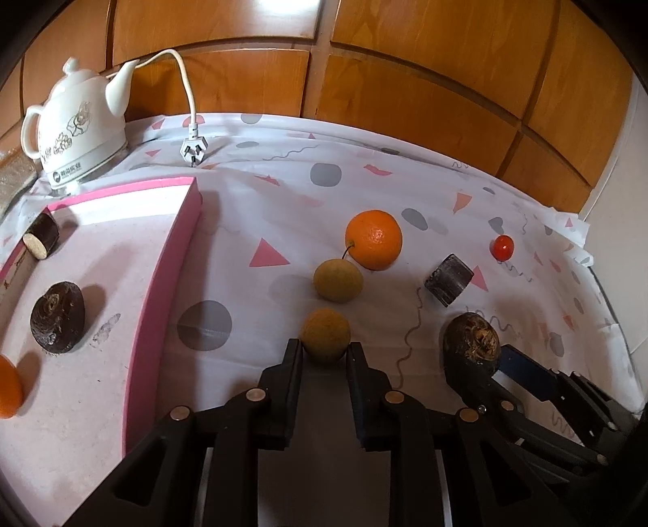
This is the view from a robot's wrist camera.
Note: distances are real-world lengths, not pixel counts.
> What's the as-the-crow-flies distance from point (361, 247) to point (118, 189)?
20.3 centimeters
> What's the as-the-crow-flies distance from point (388, 207) to point (393, 367)?
16.7 centimeters
> What's the as-the-crow-flies distance from point (499, 123) to point (187, 385)?
54.9 centimeters
> Ranking point (388, 207) and point (187, 385) by distance from the camera, which comes out farther?
point (388, 207)
